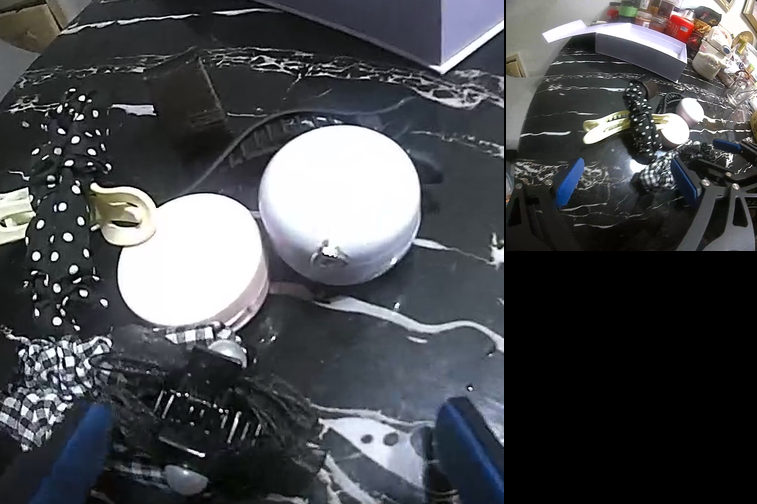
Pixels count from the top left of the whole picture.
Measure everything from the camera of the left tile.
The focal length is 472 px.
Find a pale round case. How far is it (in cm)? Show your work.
Position in the image: (341, 218)
Edges: (267, 236), (417, 172)
Apparent size = √((417 − 267)² + (236 − 172)²) = 163 px
Actual size ≈ 4.9 cm
Depth = focal length × actual size / apparent size = 472 × 4.9 / 163 = 14.2 cm
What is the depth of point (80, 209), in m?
0.155
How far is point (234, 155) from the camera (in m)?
0.173
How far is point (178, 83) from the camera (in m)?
0.174
